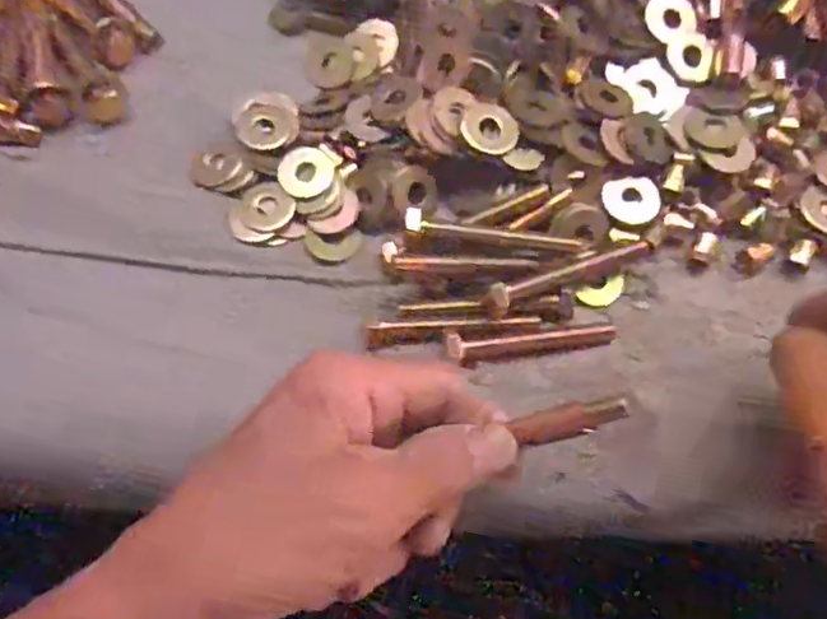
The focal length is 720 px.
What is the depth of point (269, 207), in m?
0.27
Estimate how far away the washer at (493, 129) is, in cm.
26.0
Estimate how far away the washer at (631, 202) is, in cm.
27.0
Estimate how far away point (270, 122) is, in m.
0.29
